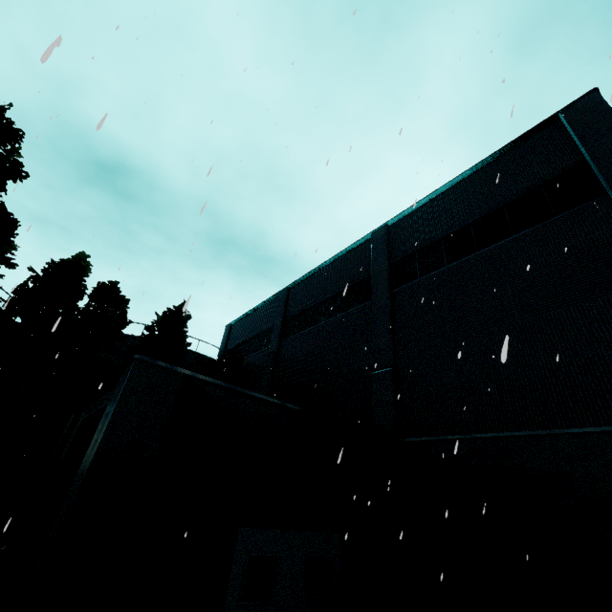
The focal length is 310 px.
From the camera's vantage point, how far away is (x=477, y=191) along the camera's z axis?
1182cm

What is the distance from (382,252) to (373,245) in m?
1.01

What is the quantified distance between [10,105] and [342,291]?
15093 millimetres

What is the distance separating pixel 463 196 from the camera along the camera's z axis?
40.3 ft

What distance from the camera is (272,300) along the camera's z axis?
72.3 feet

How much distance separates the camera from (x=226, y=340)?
25.1m

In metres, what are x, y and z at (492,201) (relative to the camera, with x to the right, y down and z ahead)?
(6.78, -3.80, 11.09)

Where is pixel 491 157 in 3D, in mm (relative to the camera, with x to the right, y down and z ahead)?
(7133, -5733, 11797)

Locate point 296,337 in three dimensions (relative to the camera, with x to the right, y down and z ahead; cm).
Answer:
(-52, 176, 1738)

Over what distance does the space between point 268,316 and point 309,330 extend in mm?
5500

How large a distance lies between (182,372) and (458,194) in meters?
12.3

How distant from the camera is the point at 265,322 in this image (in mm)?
21344

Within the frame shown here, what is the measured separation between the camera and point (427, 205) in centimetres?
1367

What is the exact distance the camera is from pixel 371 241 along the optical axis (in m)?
15.4

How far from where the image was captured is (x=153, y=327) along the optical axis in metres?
16.5

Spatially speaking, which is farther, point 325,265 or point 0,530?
point 325,265

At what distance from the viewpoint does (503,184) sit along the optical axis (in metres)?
11.1

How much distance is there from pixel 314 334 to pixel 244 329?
9149 mm

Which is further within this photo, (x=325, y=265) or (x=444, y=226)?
(x=325, y=265)

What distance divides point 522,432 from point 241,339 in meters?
18.9
